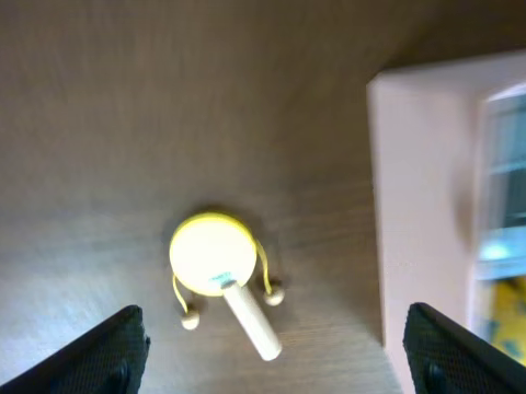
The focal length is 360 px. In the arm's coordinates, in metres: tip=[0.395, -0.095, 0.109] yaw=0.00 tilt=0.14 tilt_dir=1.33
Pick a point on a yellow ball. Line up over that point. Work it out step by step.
Yellow ball: pixel (515, 327)
Going straight down, the gripper lands at: (271, 193)
Error right in the image ≈ 0.121 m
Error up in the image ≈ -0.054 m
Image right, in the arm's axes = (cos(yaw), sin(yaw)) = (cos(0.00), sin(0.00)) = (1.000, 0.000)
Image up, in the arm's axes = (-sin(yaw), cos(yaw)) = (0.000, 1.000)
Move = error right × image right + error up × image up = 0.121 × (1.000, 0.000) + (-0.054) × (0.000, 1.000) = (0.121, -0.054) m
New position = tip + move = (0.395, -0.095) + (0.121, -0.054) = (0.516, -0.149) m
Length of the move = √(0.121² + (-0.054)²) = 0.133 m
Lined up before moving (within 0.02 m)? 0.133 ≥ 0.02, so no
